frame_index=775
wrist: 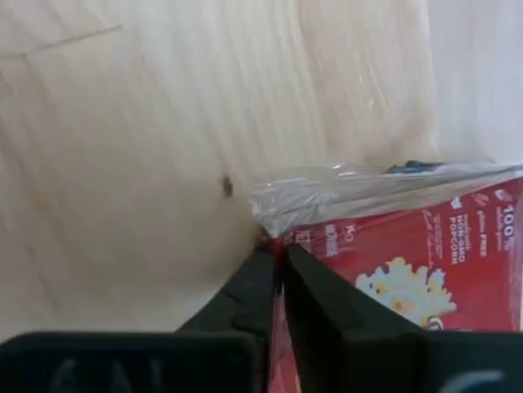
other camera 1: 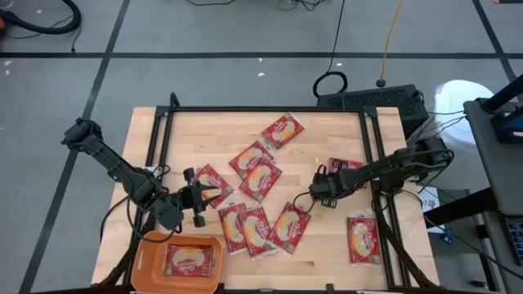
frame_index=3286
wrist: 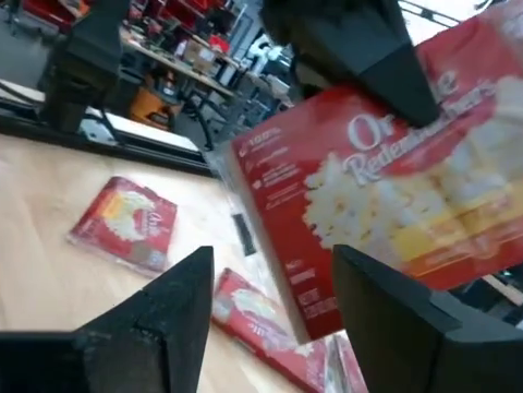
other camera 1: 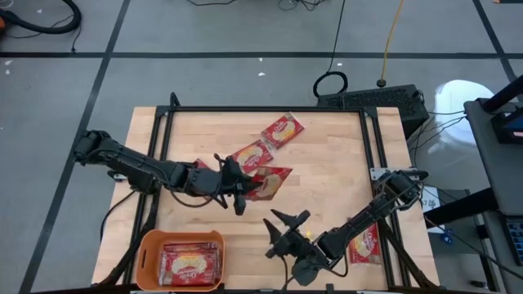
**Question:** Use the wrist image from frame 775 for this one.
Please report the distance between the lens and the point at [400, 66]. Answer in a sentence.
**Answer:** The point at [400, 66] sits about 0.10 metres away.

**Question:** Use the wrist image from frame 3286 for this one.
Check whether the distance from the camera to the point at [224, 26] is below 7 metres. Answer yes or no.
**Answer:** yes

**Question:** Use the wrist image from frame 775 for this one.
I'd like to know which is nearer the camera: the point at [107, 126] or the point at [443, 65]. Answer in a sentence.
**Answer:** It looks like the point at [107, 126] is nearer.

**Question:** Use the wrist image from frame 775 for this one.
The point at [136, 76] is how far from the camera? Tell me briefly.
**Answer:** Close to 0.07 metres.

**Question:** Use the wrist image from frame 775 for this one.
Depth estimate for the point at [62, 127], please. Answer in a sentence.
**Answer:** The depth is 0.06 metres.

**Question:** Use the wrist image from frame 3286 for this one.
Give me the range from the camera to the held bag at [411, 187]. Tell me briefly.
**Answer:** Close to 0.16 metres.

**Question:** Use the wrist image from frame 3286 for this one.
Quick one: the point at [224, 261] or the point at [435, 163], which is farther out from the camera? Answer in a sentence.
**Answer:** The point at [224, 261] sits farther back.

